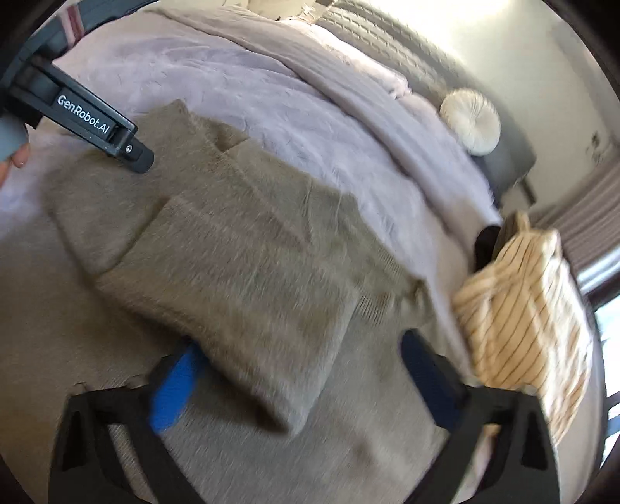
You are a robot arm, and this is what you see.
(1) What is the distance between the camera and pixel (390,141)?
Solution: 366 mm.
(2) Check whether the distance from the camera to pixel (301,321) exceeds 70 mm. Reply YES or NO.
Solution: YES.
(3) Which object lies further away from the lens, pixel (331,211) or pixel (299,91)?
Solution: Pixel (299,91).
